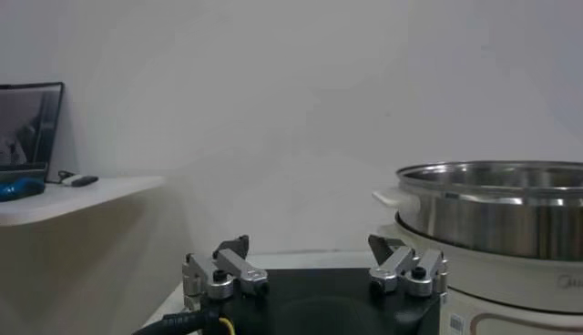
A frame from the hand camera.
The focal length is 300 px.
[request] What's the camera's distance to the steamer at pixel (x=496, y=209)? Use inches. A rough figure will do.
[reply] 12 in
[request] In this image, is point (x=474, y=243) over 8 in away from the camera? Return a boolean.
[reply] true
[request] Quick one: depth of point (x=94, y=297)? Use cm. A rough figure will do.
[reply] 77 cm
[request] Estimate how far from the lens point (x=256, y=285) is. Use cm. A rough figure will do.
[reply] 16 cm
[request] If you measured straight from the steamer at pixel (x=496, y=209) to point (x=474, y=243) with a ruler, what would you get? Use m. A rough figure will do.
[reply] 0.04 m
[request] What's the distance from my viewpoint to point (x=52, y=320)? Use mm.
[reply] 778 mm
